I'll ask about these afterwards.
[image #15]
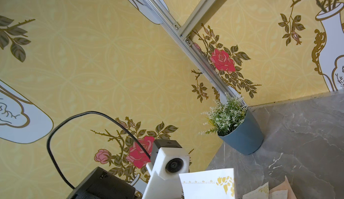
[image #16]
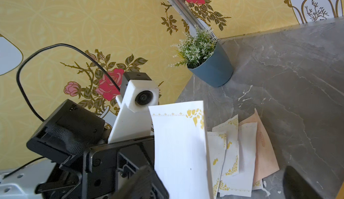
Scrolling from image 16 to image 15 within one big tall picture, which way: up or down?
Up.
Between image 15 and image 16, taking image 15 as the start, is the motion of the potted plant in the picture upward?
Yes.
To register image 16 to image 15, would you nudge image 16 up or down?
Down.
